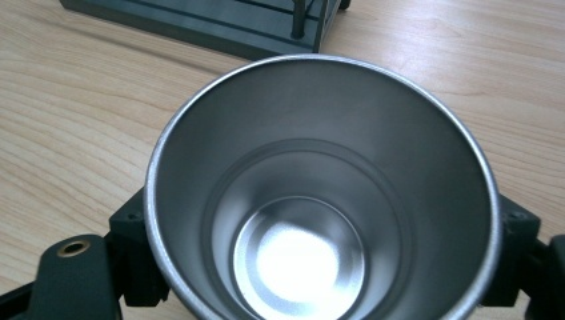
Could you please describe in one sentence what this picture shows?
A shiny metal cup, seen from above, is between black gripper fingers over a light wood-grain surface, with part of a dark rack-like object at the top.
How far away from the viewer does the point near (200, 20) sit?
~213 mm.
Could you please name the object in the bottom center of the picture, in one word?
Cup
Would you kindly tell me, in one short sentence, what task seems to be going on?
A gripper seems to be picking up or placing a metal cup.
